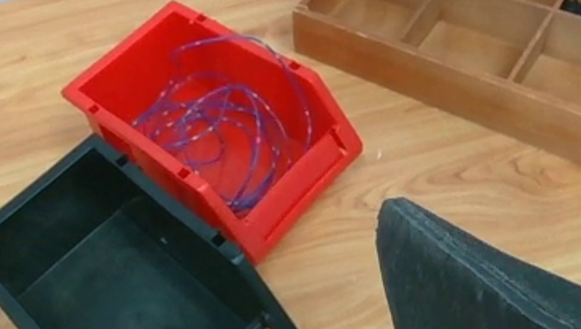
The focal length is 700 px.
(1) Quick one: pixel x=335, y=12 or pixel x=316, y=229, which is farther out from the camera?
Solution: Pixel x=335, y=12 is deeper.
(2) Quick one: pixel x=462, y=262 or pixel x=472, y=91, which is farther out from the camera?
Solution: Pixel x=472, y=91 is deeper.
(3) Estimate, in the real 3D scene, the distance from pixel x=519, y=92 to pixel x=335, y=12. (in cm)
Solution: It comes to 18.6 centimeters.
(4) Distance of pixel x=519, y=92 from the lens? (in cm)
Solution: Its depth is about 50.5 centimeters.
